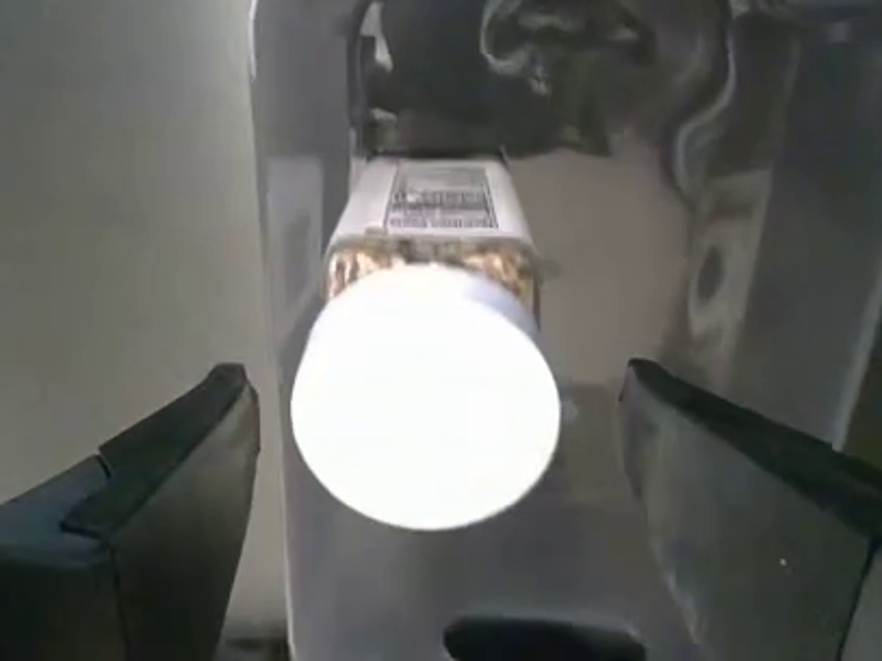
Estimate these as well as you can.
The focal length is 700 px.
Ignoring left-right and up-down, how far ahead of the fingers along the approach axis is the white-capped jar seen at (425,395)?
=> Around 0.7 centimetres to go.
